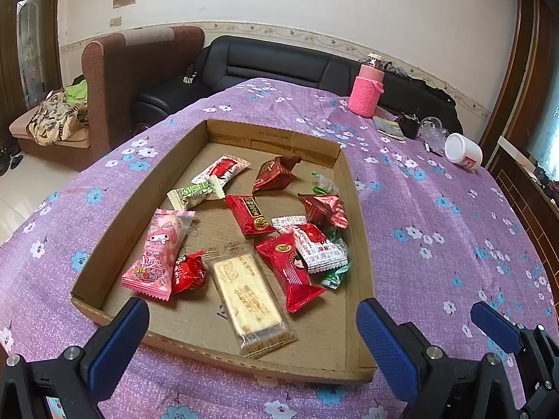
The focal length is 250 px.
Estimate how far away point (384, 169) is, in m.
0.38
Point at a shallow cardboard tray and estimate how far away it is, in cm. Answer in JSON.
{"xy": [123, 214], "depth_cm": 18.9}
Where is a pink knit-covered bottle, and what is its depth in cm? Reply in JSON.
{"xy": [366, 88], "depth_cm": 53.0}
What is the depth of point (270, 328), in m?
0.16
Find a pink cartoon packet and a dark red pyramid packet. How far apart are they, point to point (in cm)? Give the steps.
Pink cartoon packet: at (155, 254), depth ≈ 17.6 cm
Dark red pyramid packet: at (274, 172), depth ≈ 27.1 cm
Gap in the image plane ≈ 12.8 cm
Depth gap = 27.1 − 17.6 = 9.5 cm
Distance = √(gap in the image plane² + depth gap²) = √(12.8² + 9.5²) = 15.9 cm
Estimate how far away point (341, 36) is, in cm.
123.8
